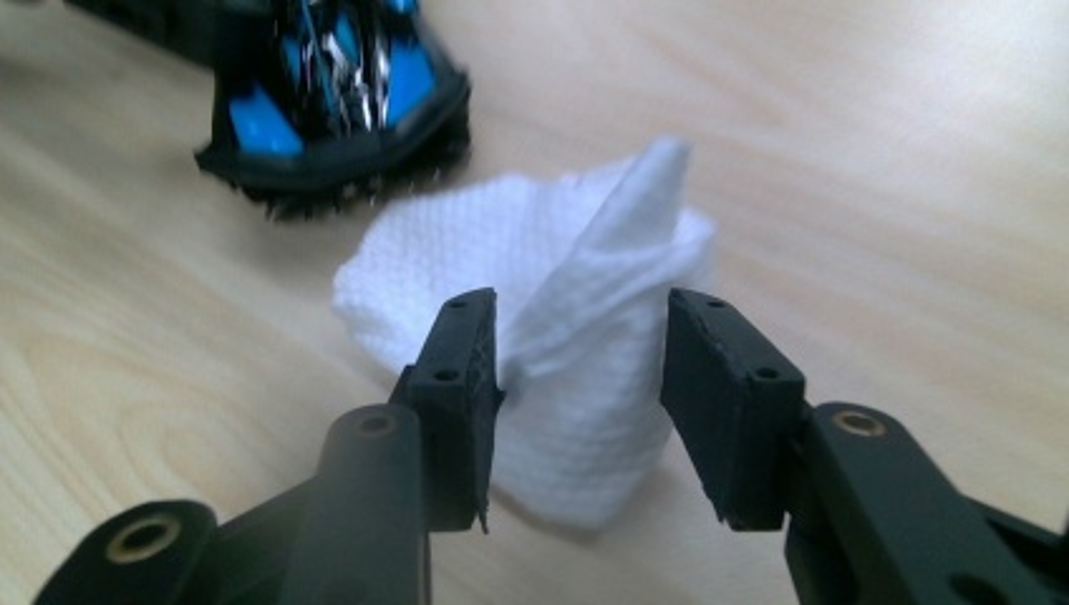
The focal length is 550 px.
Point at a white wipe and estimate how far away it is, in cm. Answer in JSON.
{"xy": [581, 409], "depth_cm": 9.4}
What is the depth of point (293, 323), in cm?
14.6
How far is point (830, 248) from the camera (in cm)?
15.0
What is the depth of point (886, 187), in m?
0.16
